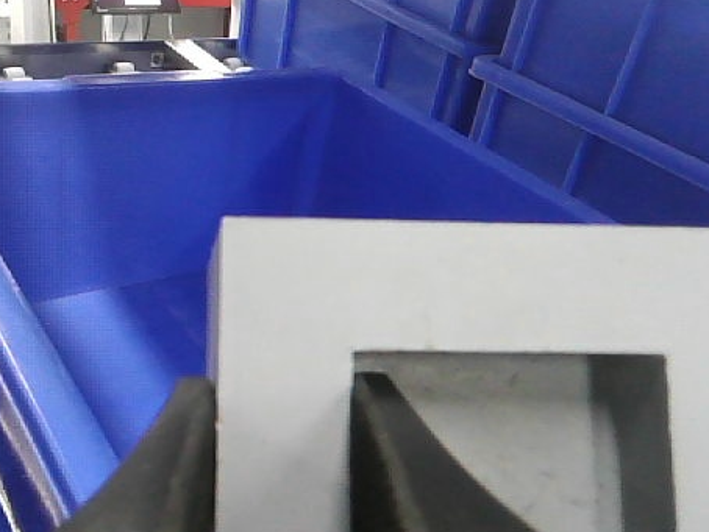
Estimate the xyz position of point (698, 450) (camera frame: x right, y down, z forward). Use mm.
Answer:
(52, 28, 125)

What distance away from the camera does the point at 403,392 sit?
12.8cm

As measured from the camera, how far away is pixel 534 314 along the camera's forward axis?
12.3 centimetres

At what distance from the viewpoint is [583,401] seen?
0.14 metres

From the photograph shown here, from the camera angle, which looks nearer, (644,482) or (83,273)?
(644,482)

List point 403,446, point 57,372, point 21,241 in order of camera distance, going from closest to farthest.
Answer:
point 403,446
point 57,372
point 21,241

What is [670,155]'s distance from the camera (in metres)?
0.61

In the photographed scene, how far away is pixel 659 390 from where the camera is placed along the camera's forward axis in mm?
127

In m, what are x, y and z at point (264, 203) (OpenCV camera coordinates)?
(-0.076, -0.053, 0.646)

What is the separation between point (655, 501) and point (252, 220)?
0.08m

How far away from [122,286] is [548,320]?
1.687 feet

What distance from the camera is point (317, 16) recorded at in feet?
3.12

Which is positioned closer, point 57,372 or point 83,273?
point 57,372

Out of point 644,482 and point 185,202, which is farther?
point 185,202

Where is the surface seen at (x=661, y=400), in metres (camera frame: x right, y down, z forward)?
(0.047, 0.021, 0.126)

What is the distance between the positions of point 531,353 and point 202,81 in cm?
47.2

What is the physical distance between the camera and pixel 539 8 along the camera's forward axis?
0.68m

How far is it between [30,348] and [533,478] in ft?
0.67

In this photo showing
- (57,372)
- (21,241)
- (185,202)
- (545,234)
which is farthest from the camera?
(185,202)

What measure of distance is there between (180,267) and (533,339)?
0.53m

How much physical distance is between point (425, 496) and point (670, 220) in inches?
23.34

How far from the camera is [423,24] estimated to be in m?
0.79

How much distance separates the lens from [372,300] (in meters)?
0.12
